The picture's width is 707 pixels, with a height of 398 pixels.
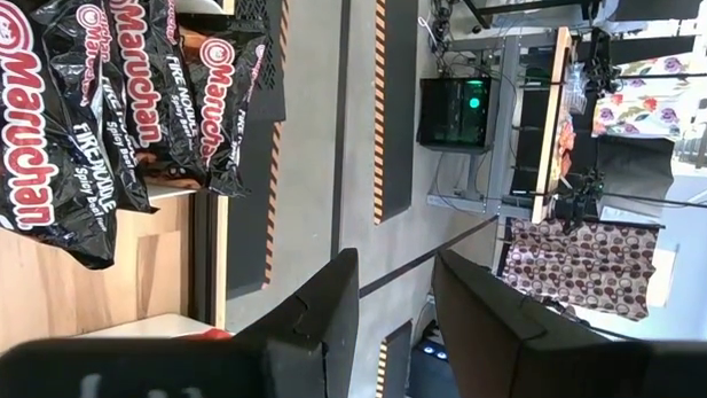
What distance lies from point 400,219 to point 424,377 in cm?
146.5

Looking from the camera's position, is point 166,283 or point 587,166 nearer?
point 166,283

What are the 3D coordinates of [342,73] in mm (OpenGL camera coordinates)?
(-56, 619, -1835)

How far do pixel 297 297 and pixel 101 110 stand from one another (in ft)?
0.60

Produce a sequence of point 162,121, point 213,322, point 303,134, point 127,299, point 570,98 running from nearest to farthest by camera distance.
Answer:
point 162,121, point 127,299, point 213,322, point 303,134, point 570,98

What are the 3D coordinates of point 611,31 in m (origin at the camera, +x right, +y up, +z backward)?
(1.809, 1.174, -2.524)

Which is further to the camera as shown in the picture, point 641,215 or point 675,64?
point 641,215

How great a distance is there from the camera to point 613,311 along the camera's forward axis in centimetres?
357.0

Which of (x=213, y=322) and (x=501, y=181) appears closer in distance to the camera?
(x=213, y=322)

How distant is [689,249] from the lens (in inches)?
125.88

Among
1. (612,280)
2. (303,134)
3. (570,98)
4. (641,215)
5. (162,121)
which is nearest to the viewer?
(162,121)

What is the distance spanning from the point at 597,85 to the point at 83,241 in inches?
119.42

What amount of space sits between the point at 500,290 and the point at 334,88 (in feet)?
5.96

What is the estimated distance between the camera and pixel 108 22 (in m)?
0.21

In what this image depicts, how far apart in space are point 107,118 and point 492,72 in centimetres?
279.6

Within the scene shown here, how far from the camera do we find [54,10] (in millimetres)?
153

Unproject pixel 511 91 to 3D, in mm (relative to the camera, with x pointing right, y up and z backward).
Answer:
(1100, 749, -2535)

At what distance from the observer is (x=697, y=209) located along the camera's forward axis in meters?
3.13

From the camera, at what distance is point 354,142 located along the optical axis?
2006 mm

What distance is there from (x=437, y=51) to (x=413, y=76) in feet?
1.25

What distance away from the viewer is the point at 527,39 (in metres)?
2.70

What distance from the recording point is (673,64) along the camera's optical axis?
2.69m

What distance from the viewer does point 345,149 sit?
1949 mm
